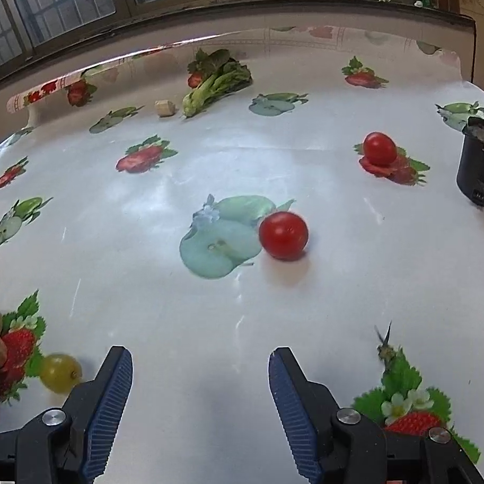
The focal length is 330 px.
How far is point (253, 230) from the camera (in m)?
0.241
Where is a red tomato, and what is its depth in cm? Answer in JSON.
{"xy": [282, 231], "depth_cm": 20.0}
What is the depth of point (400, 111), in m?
0.326
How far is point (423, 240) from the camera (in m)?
0.197
